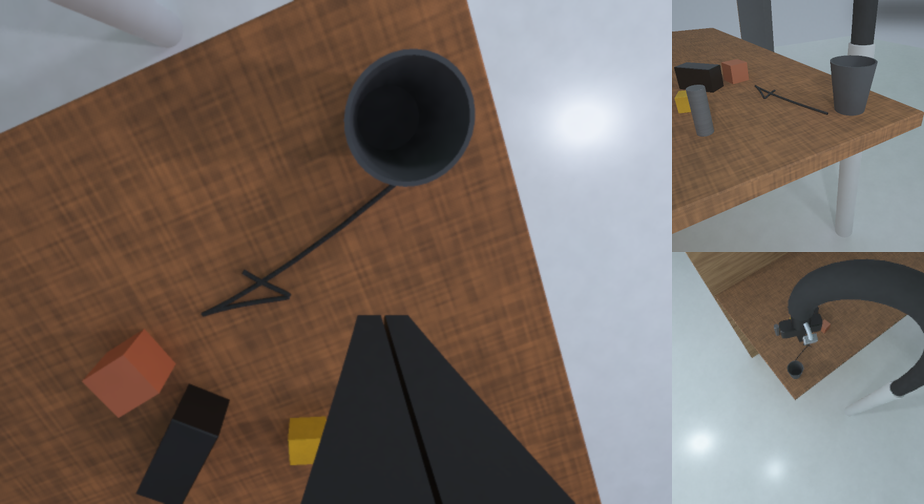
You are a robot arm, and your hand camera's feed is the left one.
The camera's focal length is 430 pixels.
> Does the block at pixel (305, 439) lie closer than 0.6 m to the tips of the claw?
Yes
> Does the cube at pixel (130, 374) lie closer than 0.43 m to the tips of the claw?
Yes
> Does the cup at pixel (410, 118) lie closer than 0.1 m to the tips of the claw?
No
